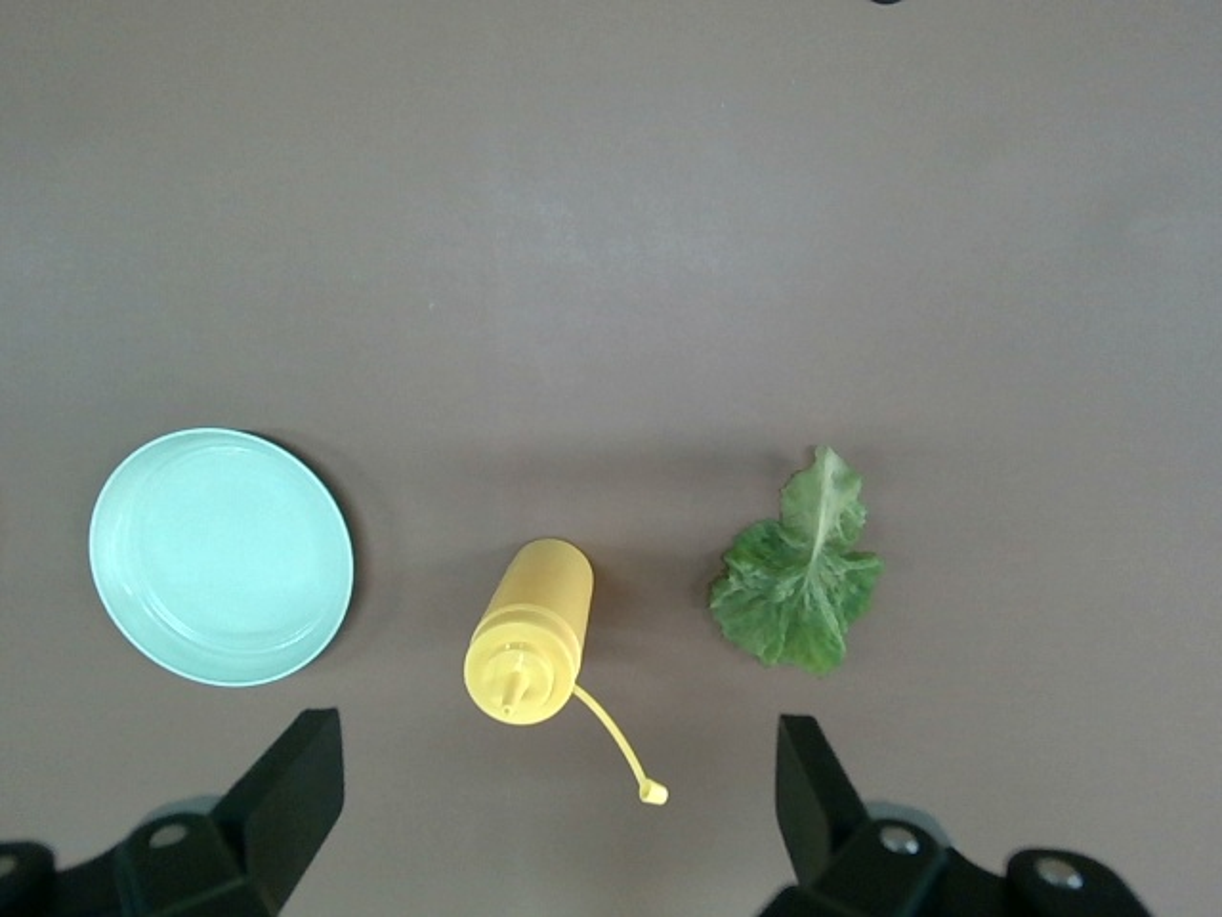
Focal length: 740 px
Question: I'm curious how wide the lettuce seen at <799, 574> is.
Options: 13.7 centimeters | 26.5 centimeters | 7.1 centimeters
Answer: 13.7 centimeters

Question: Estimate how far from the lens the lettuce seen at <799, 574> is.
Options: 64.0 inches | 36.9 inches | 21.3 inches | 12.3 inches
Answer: 21.3 inches

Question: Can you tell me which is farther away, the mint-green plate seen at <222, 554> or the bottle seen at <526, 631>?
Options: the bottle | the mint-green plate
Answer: the mint-green plate

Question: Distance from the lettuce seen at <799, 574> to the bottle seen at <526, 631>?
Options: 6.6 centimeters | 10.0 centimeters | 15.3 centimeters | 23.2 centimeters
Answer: 23.2 centimeters

